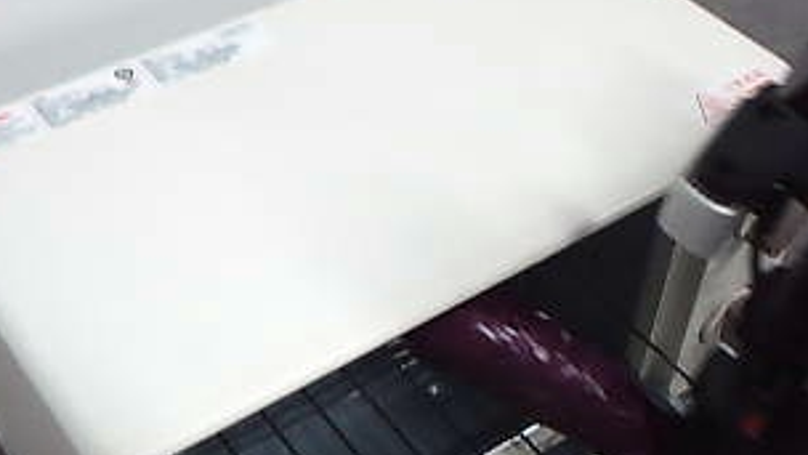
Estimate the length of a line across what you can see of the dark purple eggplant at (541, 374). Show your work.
True span ≈ 3.8 cm
Edge pixels: (523, 408), (566, 329)
Apparent span = √((566 - 523)² + (408 - 329)²) = 90 px
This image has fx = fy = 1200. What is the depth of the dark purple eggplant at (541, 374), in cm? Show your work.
Depth = focal length × true span / apparent span = 1200 × 3.8 / 90 = 50.7 cm
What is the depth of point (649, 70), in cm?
54.2
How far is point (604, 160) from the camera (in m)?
0.499
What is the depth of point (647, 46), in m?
0.555
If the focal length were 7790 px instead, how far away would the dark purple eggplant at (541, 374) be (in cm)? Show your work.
Depth = focal length × true span / apparent span = 7790 × 3.8 / 90 = 328.9 cm
